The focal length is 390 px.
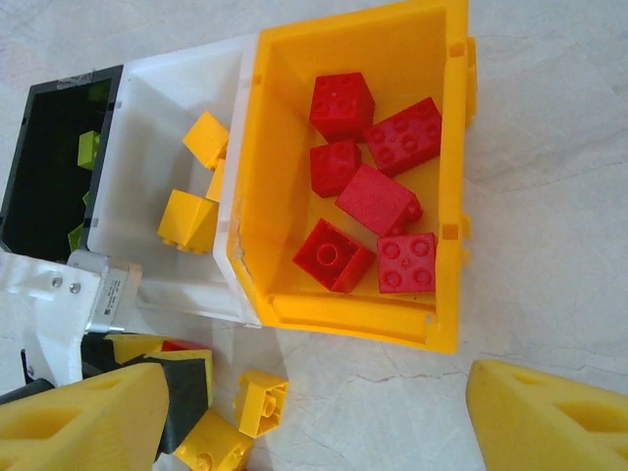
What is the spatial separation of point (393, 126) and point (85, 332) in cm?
21.4

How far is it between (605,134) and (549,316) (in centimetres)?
10.8

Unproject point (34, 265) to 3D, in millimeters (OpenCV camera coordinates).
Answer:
(-152, 16, 211)

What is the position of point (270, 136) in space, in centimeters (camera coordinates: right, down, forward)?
(-2.3, -6.0, 23.1)

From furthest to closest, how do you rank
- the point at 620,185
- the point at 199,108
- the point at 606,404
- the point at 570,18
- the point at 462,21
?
the point at 199,108, the point at 570,18, the point at 620,185, the point at 462,21, the point at 606,404

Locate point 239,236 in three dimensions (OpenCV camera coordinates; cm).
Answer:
(-3.8, 0.0, 21.1)

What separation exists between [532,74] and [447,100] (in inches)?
4.06

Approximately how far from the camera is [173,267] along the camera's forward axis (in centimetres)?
32.3

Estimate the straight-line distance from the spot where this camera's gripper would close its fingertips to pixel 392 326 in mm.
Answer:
125

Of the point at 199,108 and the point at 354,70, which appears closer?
the point at 354,70

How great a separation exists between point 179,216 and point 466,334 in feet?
0.71

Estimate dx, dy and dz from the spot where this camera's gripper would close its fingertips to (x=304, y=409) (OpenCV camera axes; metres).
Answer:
(-0.005, 0.082, 0.168)

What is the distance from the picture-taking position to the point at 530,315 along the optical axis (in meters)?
0.22

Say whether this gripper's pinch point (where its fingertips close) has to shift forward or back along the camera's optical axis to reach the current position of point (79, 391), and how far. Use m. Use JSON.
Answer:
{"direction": "back", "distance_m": 0.017}

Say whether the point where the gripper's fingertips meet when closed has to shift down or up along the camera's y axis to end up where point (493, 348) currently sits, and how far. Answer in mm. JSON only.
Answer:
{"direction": "down", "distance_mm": 29}

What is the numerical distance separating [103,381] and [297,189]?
198 mm

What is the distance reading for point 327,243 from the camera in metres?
0.23

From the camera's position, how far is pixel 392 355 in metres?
0.24

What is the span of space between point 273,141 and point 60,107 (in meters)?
0.24

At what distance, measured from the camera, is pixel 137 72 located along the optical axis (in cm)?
27.7

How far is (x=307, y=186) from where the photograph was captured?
279mm

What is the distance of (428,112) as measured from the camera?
0.24 metres

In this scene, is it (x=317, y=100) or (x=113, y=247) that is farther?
(x=113, y=247)

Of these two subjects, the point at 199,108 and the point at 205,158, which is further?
the point at 199,108

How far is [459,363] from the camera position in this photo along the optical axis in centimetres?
22.6

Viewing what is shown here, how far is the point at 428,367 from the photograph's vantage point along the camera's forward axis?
233 millimetres

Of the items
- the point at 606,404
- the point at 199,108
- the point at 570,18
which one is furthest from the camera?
the point at 199,108
